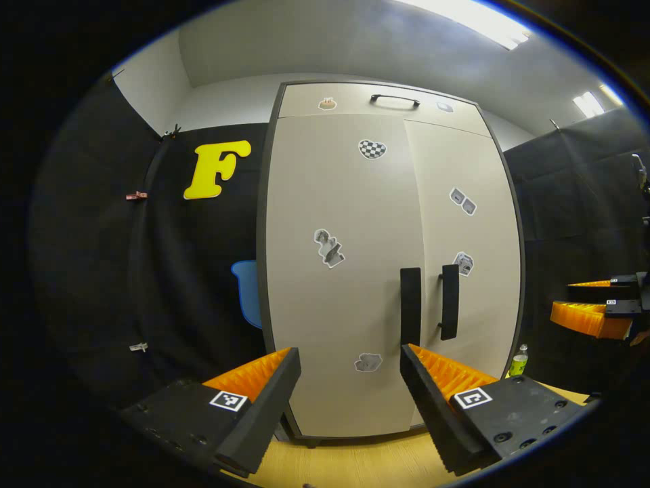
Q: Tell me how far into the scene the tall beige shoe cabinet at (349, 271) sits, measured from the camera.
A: 327 millimetres.
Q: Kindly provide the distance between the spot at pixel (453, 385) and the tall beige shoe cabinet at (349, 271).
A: 261 millimetres.
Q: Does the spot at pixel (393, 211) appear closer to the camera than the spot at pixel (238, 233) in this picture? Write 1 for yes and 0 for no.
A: 1
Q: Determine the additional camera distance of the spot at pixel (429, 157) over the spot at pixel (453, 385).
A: 285 millimetres.
